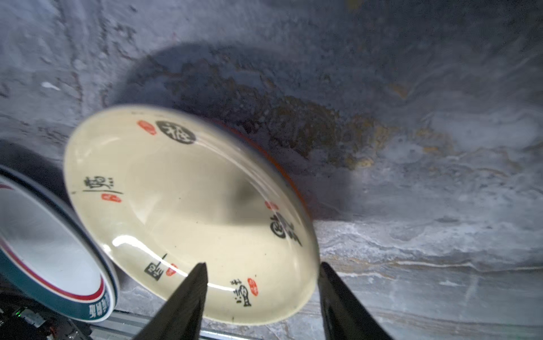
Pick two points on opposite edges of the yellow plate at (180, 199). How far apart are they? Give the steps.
True size: about 14.6 cm
Edge pixels: (75, 130), (310, 295)
Size in the image = sqrt((310 - 75)^2 + (295 - 130)^2) = 287 px
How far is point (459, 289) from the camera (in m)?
0.113
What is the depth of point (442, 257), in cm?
10.8
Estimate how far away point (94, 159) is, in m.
0.106
